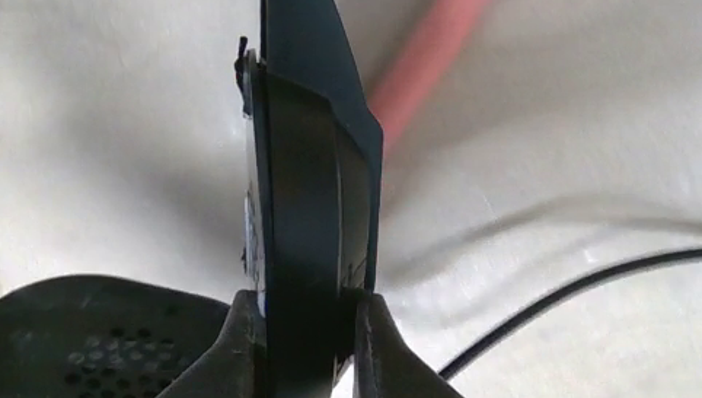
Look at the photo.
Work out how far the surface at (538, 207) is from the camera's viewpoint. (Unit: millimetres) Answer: 179 millimetres
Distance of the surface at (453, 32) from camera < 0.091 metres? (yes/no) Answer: No
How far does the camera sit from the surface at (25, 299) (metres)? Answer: 0.172 metres
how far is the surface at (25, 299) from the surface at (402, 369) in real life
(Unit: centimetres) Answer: 12.5 centimetres
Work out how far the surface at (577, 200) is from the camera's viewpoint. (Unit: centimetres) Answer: 17.5 centimetres
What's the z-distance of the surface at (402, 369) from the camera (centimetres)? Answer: 9.6 centimetres
